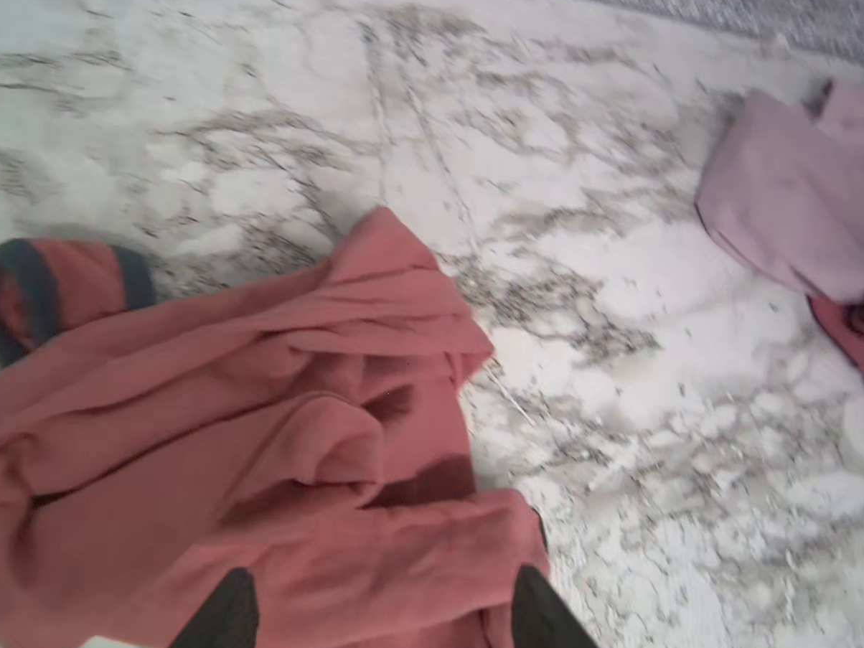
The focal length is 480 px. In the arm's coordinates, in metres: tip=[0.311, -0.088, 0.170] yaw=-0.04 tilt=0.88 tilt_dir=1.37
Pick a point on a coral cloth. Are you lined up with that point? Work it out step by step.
Coral cloth: at (242, 425)
Spot straight below the gripper: (318, 563)
Gap right in the picture ≈ -0.035 m
Gap up in the picture ≈ 0.050 m
Picture right, in the arm's axes = (cos(yaw), sin(yaw)) = (cos(-0.04), sin(-0.04)) = (0.999, -0.040)
Picture up, in the arm's axes = (-sin(yaw), cos(yaw)) = (0.040, 0.999)
Move = gap right × picture right + gap up × picture up = -0.035 × (0.999, -0.040) + 0.050 × (0.040, 0.999) = (-0.033, 0.051) m
New position = tip + move = (0.311, -0.088) + (-0.033, 0.051) = (0.278, -0.037) m
Distance to move = √((-0.033)² + 0.051²) = 0.061 m
Lined up (within 0.02 m)? 0.061 ≥ 0.02, so no
